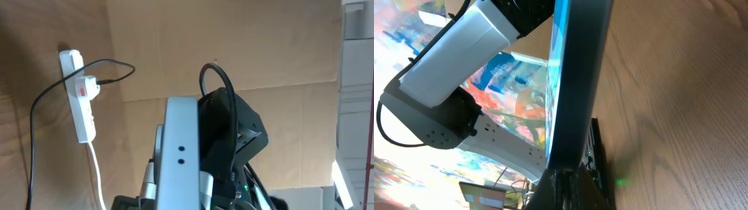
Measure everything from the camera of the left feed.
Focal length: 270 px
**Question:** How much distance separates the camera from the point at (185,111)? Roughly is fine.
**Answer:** About 0.11m.

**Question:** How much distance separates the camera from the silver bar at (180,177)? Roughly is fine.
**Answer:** About 0.08m.

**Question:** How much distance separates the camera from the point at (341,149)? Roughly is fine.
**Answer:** About 3.06m.

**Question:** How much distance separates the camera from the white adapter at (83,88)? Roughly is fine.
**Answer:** About 0.54m.

